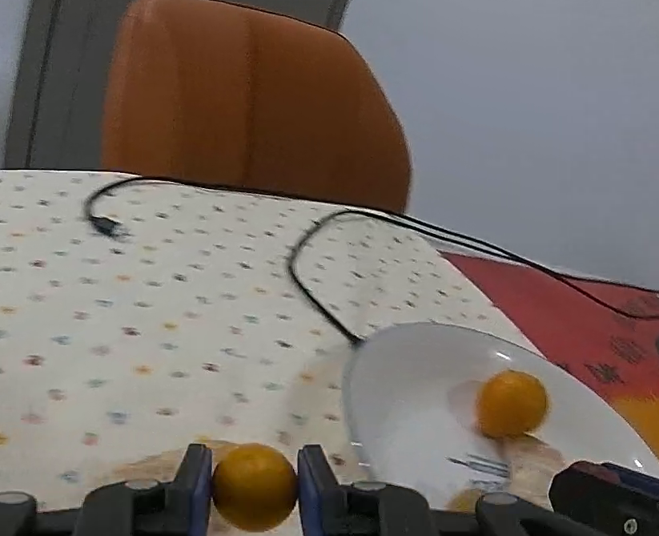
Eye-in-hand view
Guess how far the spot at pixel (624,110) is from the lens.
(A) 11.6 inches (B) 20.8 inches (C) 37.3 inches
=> C
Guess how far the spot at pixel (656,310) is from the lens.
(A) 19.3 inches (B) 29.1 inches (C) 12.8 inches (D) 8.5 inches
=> B
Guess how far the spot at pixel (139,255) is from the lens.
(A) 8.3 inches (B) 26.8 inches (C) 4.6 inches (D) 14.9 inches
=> D
